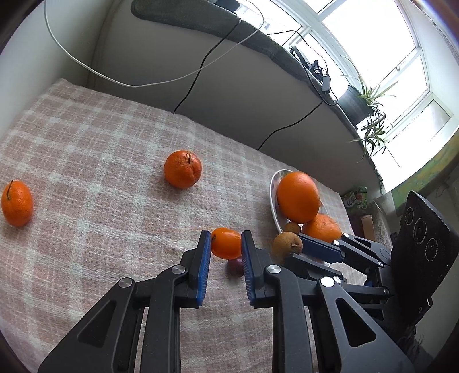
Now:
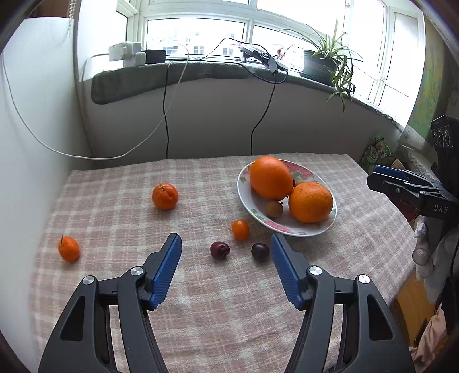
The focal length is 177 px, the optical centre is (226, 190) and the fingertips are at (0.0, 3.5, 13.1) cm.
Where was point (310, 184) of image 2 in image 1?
[330, 219]
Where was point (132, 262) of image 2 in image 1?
[117, 257]
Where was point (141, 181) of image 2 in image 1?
[149, 131]
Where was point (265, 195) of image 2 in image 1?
[290, 213]
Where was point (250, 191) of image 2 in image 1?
[275, 202]
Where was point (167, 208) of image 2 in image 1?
[181, 186]
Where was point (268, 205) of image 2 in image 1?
[287, 224]
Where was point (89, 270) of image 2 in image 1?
[44, 254]
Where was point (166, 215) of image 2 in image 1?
[175, 196]
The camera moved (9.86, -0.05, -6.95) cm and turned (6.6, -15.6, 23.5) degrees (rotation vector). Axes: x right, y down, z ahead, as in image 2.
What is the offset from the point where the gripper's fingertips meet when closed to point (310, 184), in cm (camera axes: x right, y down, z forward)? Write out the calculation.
In image 1: (330, 219)
Lens distortion: too large to triangulate
Depth ≈ 25.0 cm
Right of the camera ≈ 12.9 cm
Down from the camera ≈ -1.0 cm
From the fingertips = (right, down, depth) − fingertips = (12.9, -1.0, 25.0) − (0.0, 3.5, 13.1) = (12.9, -4.5, 11.9) cm
Between the fingers? no
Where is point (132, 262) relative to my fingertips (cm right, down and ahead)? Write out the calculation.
In image 1: (117, 257)
Lens distortion: too large to triangulate
Depth ≈ 19.5 cm
Right of the camera ≈ -12.3 cm
Down from the camera ≈ 9.4 cm
From the fingertips = (right, down, depth) − fingertips = (-12.3, 9.4, 19.5) − (0.0, 3.5, 13.1) = (-12.3, 5.9, 6.4) cm
Between the fingers? no
